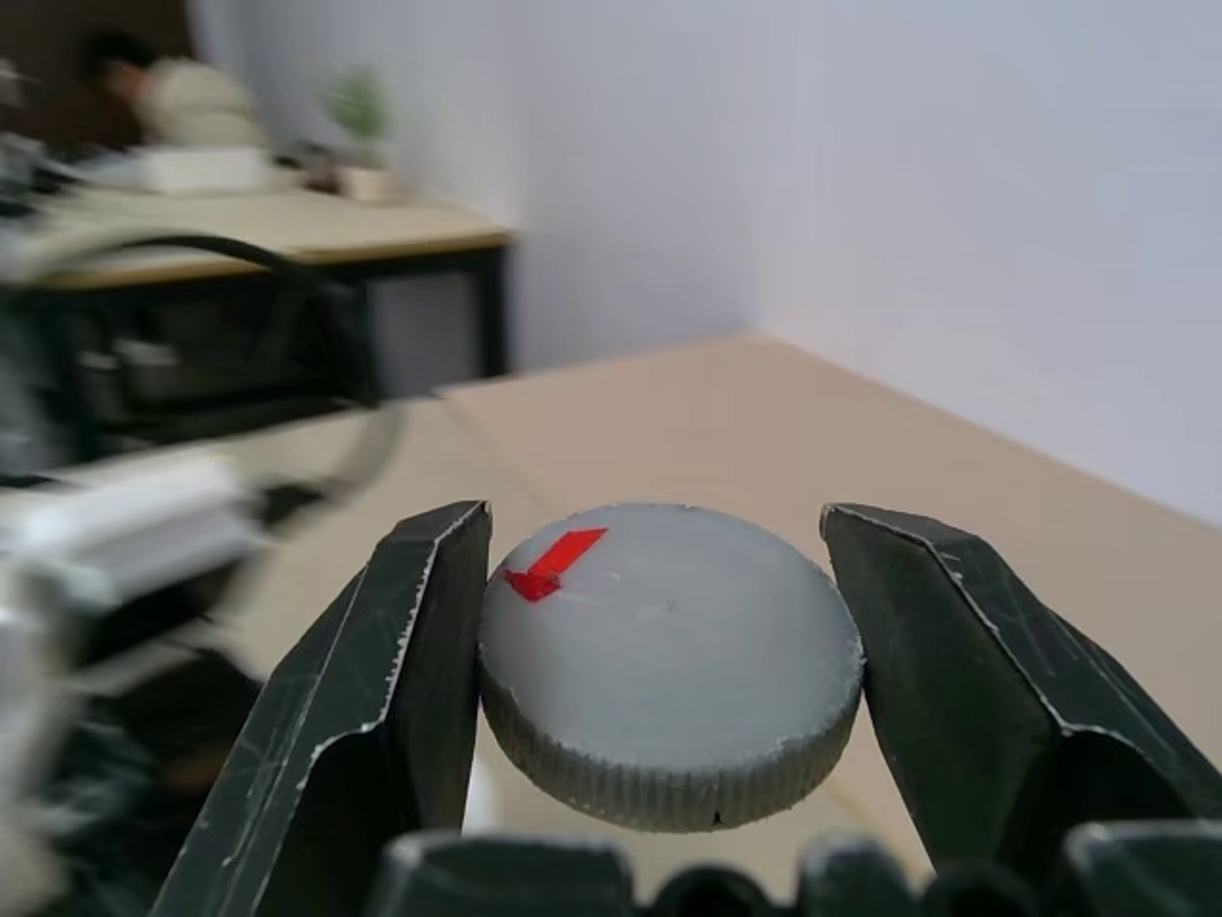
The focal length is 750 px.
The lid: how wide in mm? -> 43 mm.
